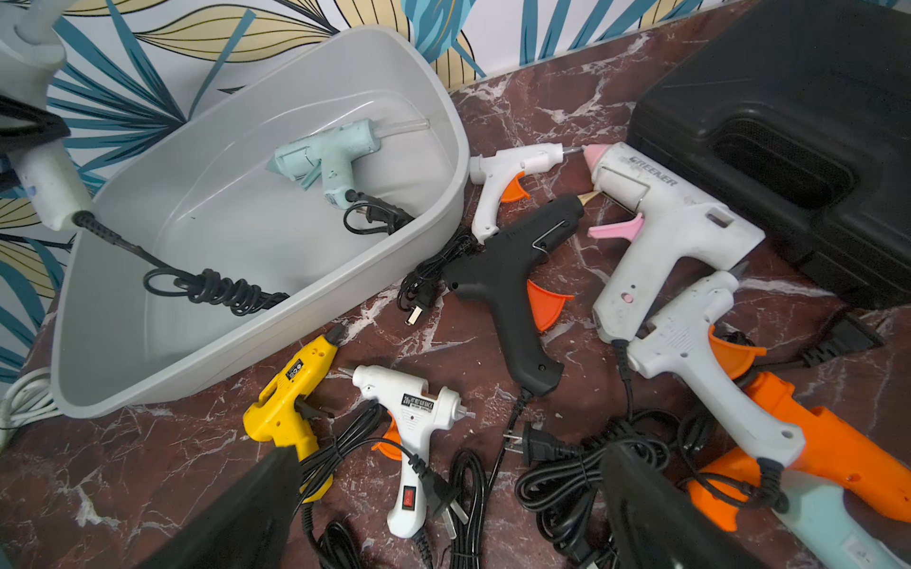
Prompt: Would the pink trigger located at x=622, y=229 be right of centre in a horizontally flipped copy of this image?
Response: no

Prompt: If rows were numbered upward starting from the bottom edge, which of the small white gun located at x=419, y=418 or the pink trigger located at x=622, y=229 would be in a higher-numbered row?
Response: the pink trigger

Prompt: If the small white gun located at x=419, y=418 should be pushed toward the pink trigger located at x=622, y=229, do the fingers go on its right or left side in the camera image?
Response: left

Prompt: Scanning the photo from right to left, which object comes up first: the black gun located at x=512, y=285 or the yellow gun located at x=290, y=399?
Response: the black gun

